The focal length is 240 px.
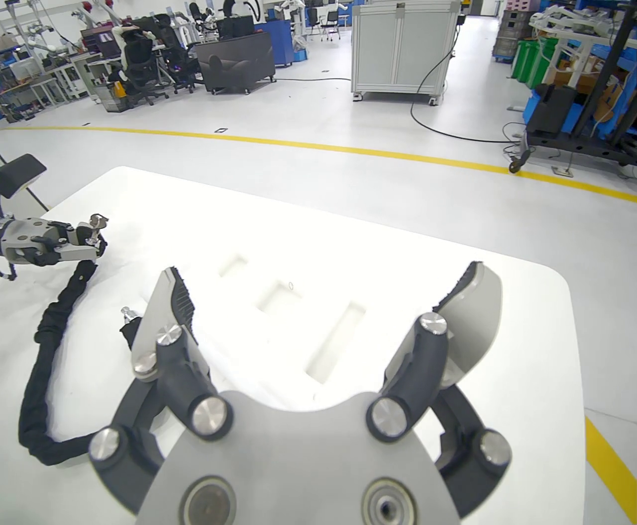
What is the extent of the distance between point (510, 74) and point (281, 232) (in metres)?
4.771

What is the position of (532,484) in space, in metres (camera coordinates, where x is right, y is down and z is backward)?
(0.195, 0.198, -0.178)

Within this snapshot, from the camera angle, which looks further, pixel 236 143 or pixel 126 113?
pixel 126 113

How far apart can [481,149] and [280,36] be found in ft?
13.512

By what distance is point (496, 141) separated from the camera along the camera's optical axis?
1754mm

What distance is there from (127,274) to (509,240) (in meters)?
1.466

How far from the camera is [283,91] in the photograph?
3219mm

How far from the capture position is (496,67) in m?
3.329

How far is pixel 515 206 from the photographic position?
1.251 meters

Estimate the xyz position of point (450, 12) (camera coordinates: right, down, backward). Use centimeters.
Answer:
(122.5, -211.7, -182.9)

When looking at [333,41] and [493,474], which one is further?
[333,41]

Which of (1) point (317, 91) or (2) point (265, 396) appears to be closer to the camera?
(2) point (265, 396)

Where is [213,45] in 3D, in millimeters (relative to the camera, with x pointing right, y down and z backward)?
(-1331, -2947, -3136)

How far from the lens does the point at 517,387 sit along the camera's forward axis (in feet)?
0.742

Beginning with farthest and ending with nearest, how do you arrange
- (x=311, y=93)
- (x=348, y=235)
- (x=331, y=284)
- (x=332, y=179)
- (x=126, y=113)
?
(x=126, y=113), (x=311, y=93), (x=332, y=179), (x=348, y=235), (x=331, y=284)

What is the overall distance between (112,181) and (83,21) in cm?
668.0

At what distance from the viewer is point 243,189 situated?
65.57 inches

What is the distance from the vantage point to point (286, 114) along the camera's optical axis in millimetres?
2588

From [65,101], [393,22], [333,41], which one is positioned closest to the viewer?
[393,22]

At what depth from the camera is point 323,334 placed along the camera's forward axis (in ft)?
0.845

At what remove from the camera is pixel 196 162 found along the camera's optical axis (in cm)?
206.0

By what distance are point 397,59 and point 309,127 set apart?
1.113m

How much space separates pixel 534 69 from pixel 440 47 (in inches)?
64.33
